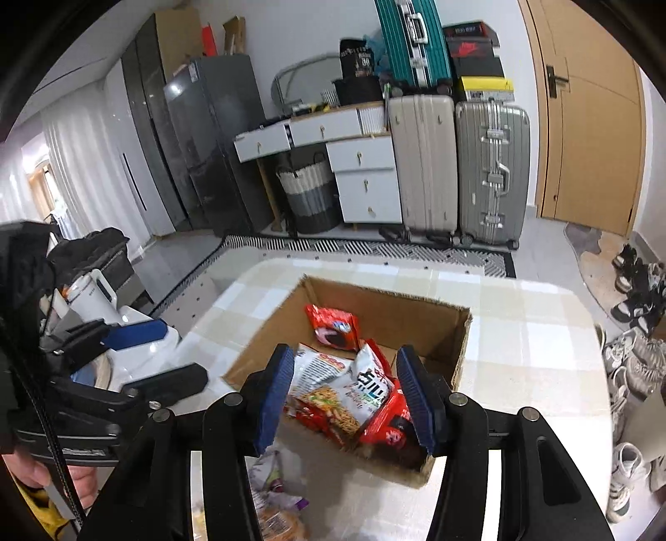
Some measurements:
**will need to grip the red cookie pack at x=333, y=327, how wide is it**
0.064 metres

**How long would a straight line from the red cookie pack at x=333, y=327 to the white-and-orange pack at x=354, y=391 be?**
0.100 metres

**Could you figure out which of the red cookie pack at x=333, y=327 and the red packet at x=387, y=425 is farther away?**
the red cookie pack

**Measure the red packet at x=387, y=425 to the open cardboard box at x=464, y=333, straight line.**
0.116 metres

